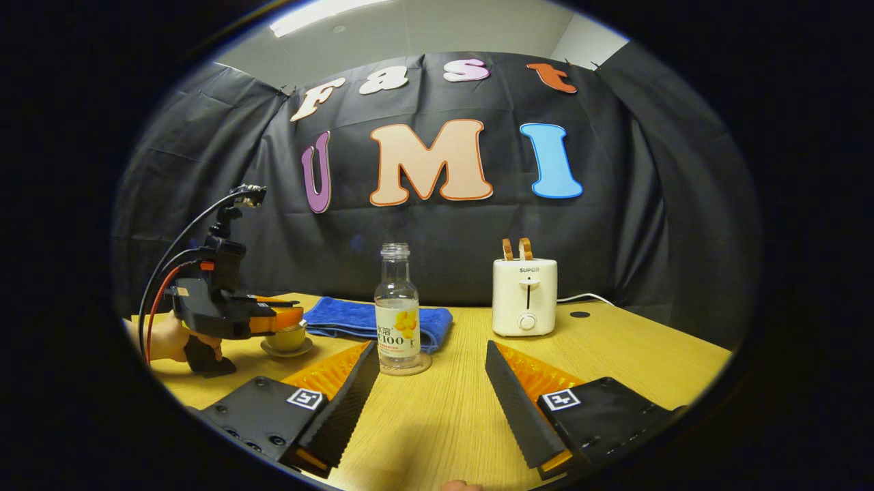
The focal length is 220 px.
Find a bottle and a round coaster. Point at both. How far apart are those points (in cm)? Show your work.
Bottle: pixel (396, 295), depth ≈ 28.0 cm
Round coaster: pixel (420, 367), depth ≈ 28.0 cm
Offset in the image plane ≈ 13.2 cm
Depth offset = 28.0 - 28.0 = 0.0 cm
Total distance = √(offset in the image plane² + depth offset²) = √(13.2² + 0.0²) = 13.2 cm
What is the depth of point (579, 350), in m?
0.270
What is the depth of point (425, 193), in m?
0.622
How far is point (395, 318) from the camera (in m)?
0.273
